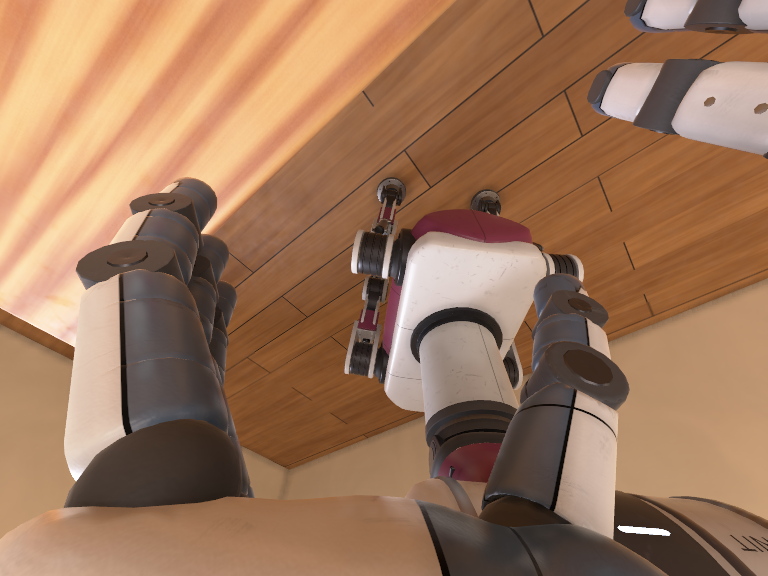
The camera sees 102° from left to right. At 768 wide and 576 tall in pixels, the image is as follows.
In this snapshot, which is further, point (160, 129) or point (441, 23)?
point (441, 23)

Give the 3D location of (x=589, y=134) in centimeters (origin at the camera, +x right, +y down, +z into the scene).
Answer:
(61.7, -46.1, 93.8)

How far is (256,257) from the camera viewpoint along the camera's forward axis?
1223 millimetres

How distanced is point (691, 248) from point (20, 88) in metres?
1.700

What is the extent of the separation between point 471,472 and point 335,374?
1.323 metres

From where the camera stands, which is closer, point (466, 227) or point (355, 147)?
point (466, 227)

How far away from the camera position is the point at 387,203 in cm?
96.6

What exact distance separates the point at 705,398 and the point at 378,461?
1.507 metres

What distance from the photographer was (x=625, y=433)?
1182 millimetres

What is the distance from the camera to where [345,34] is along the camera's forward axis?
0.254m

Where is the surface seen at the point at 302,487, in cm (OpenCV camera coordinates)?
(-54.2, 132.8, 208.0)

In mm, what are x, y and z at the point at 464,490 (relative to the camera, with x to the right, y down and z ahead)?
(61, 153, 236)

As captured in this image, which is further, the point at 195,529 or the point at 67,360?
the point at 67,360

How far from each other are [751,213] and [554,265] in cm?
101.6

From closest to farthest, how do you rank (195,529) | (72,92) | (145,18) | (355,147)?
1. (195,529)
2. (145,18)
3. (72,92)
4. (355,147)

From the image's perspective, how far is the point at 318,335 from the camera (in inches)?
57.73

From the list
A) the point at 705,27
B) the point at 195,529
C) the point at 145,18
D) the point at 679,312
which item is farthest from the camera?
the point at 679,312

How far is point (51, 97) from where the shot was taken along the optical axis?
0.937 feet

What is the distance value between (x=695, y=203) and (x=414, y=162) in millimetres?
960

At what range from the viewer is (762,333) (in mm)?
1121

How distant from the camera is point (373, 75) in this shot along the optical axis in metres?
0.275

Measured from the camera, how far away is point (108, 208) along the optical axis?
348 mm

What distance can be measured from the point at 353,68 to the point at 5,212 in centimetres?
42.5
